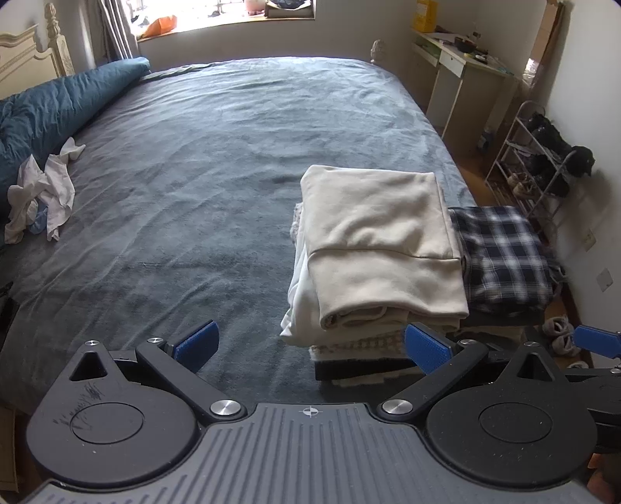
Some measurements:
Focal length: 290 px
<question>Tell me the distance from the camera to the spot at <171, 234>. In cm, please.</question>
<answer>63.5</answer>
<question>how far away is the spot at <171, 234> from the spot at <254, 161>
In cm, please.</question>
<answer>30.8</answer>
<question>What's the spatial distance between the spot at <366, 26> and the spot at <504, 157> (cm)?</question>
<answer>132.2</answer>
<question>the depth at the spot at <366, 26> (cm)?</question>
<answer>160.4</answer>
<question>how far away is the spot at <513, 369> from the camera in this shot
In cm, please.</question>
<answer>7.2</answer>
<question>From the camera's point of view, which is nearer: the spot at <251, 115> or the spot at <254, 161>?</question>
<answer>spot at <254, 161></answer>
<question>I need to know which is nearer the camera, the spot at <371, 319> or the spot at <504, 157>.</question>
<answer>spot at <371, 319></answer>
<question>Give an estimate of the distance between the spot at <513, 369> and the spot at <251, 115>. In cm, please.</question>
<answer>103.9</answer>
